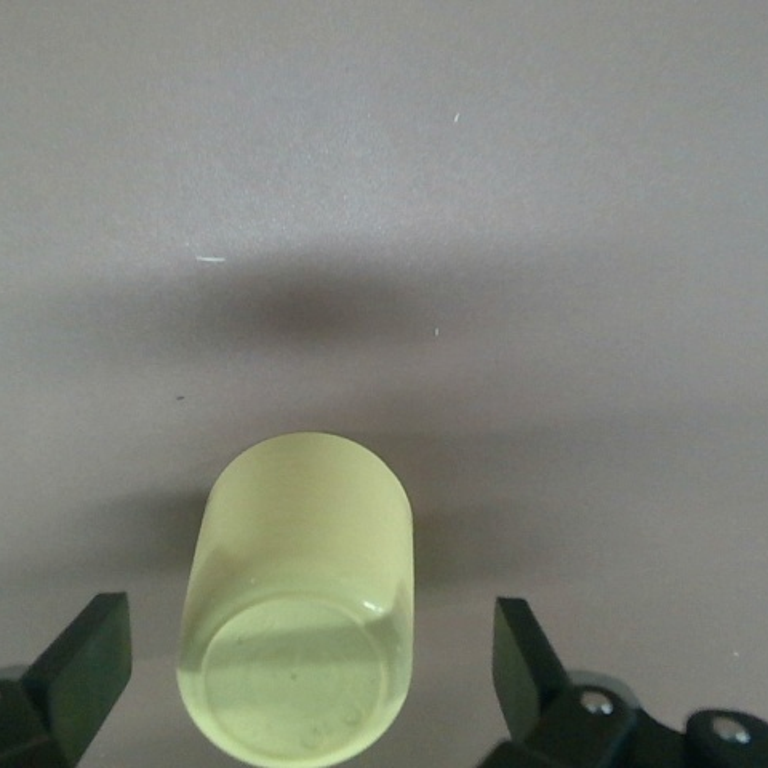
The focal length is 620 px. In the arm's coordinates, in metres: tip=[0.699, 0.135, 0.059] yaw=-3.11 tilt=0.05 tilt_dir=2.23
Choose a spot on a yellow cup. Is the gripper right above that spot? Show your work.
Yellow cup: pixel (308, 592)
Where the gripper would land: (318, 611)
Gap right in the picture ≈ -0.001 m
Gap up in the picture ≈ 0.017 m
Picture right, in the arm's axes = (cos(yaw), sin(yaw)) = (cos(-3.11), sin(-3.11)) = (-1.000, -0.032)
Picture up, in the arm's axes = (-sin(yaw), cos(yaw)) = (0.032, -1.000)
Move = gap right × picture right + gap up × picture up = -0.001 × (-1.000, -0.032) + 0.017 × (0.032, -1.000) = (0.002, -0.017) m
Goal = tip + move = (0.699, 0.135) + (0.002, -0.017) = (0.701, 0.118) m
Distance to move = √(0.002² + (-0.017)²) = 0.017 m
Lined up (within 0.02 m)? 0.017 < 0.02, so yes
